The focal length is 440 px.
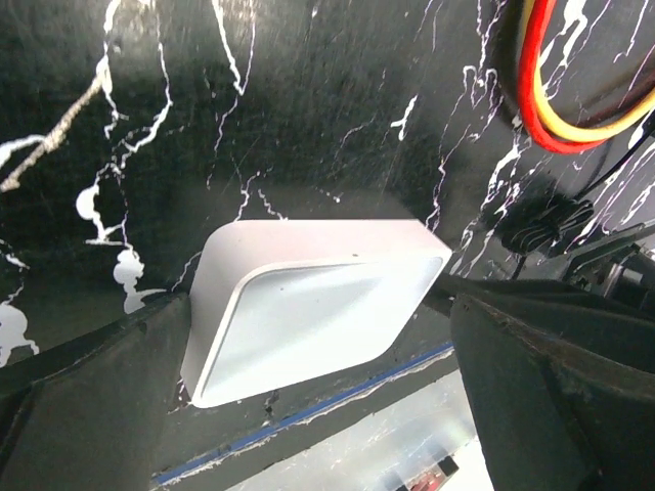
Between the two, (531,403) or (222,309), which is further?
(222,309)

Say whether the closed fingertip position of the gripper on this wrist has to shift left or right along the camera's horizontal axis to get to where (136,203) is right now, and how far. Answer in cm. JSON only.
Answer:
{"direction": "left", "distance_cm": 4.7}

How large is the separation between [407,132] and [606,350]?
114 mm

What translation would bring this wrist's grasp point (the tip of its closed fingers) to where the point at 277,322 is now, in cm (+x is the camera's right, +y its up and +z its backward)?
(-1.4, -0.8, -0.5)

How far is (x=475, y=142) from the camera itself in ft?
0.60

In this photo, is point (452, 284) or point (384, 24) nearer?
point (384, 24)

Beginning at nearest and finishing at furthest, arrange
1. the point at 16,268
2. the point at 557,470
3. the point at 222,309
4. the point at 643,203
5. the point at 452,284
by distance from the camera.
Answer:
the point at 557,470 < the point at 16,268 < the point at 222,309 < the point at 452,284 < the point at 643,203

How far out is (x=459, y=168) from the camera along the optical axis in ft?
0.62

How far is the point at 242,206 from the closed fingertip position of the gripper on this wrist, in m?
0.04

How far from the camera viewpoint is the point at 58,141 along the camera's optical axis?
3.77 inches

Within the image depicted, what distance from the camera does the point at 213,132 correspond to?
0.12 m

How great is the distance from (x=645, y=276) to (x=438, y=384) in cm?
22.4

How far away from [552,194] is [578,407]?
0.720ft

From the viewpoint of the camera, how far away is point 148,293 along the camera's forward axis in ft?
0.46

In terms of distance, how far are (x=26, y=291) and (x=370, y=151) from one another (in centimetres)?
11.1

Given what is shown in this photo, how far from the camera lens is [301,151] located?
0.14m

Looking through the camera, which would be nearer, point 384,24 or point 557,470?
point 557,470

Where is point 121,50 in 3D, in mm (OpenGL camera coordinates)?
(-43, 41, -91)

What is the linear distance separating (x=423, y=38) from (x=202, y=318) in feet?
0.37

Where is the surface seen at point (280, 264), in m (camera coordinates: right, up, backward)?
(-0.014, -0.006, -0.134)

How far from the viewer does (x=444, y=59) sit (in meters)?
0.14

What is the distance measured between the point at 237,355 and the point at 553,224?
0.22 m

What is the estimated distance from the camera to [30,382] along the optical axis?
0.242 ft

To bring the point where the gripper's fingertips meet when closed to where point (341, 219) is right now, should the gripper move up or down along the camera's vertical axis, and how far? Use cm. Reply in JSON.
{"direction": "up", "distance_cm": 2.9}

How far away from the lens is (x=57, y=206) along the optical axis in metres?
0.10

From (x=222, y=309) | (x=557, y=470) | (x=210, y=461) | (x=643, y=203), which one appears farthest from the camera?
(x=643, y=203)

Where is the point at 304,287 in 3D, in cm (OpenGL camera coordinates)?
(-0.8, -1.4, -14.9)
